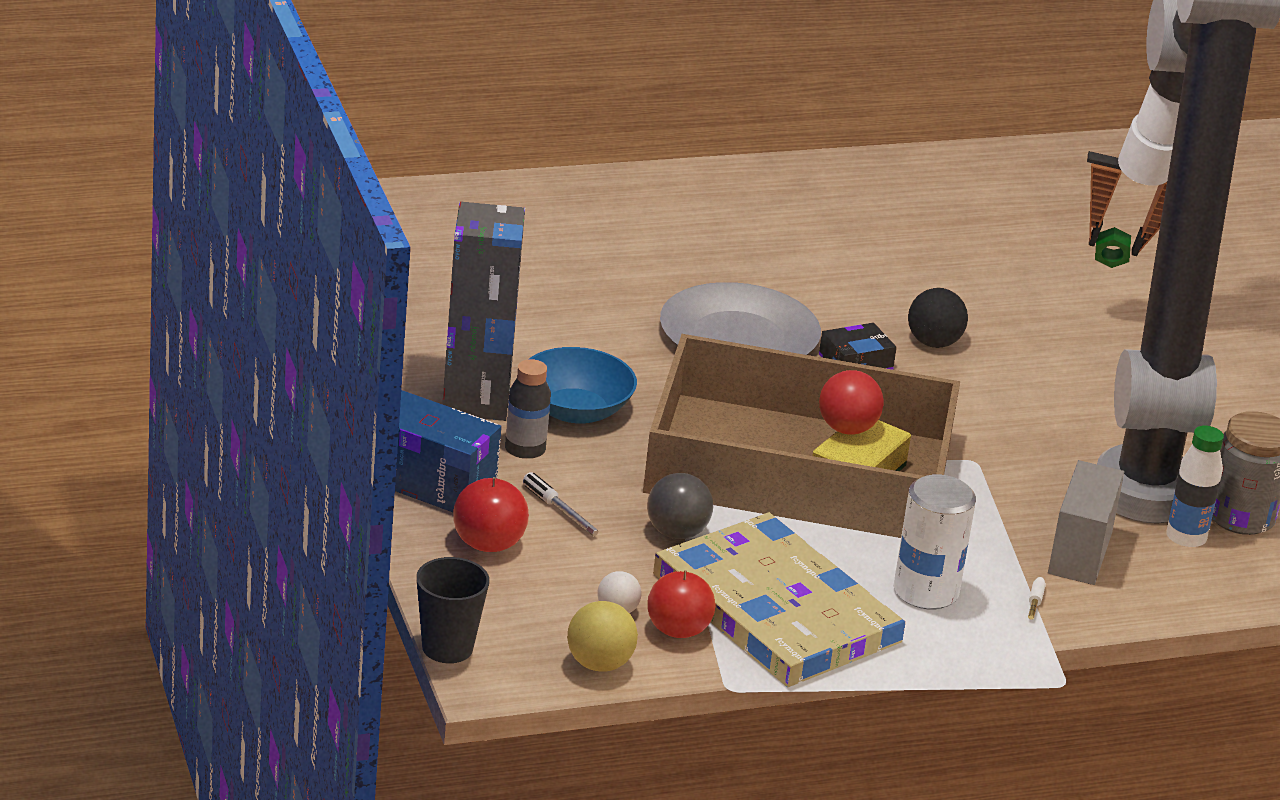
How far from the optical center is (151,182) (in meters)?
5.165

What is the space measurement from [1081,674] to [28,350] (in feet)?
5.094

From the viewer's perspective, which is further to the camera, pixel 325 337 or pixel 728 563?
pixel 728 563

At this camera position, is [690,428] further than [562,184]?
No

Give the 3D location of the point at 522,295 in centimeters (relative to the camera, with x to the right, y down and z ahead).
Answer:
(-13.2, -11.7, 374.4)

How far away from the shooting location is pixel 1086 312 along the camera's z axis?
382.9 cm

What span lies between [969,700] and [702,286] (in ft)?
2.559

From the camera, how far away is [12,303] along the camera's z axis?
15.845 feet

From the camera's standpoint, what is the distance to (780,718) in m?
4.172

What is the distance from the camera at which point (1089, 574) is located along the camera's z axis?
11.031 ft

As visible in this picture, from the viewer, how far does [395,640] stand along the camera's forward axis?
4.235 meters

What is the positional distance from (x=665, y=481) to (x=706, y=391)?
262 millimetres

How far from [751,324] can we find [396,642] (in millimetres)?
770

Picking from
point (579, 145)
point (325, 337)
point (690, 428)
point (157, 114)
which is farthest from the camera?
point (579, 145)

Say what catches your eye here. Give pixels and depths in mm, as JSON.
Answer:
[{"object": "ball", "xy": [620, 590], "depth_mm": 3223}, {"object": "can", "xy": [934, 541], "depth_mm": 3258}]

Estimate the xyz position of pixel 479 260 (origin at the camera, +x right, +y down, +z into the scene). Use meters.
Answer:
(-0.164, -0.143, 3.419)

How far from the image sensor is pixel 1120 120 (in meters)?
5.650

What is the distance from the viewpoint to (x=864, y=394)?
135.54 inches
